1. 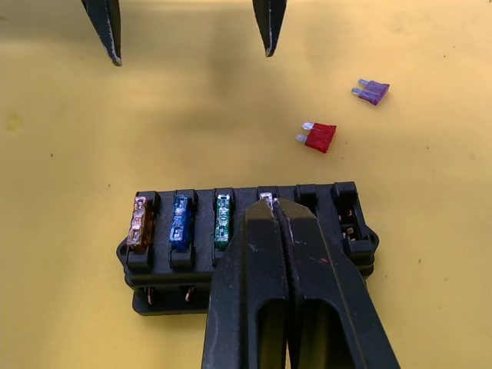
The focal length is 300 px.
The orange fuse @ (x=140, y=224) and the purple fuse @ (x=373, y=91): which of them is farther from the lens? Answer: the purple fuse
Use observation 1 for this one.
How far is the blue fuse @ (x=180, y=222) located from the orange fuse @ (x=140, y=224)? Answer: about 15 mm
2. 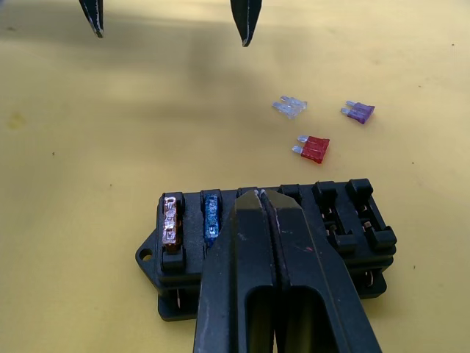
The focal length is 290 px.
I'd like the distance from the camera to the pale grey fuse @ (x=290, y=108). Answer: about 185 mm
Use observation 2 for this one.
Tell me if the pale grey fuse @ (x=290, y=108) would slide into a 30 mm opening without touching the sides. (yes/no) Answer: yes
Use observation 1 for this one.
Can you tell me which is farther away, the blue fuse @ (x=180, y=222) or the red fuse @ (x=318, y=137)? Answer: the red fuse
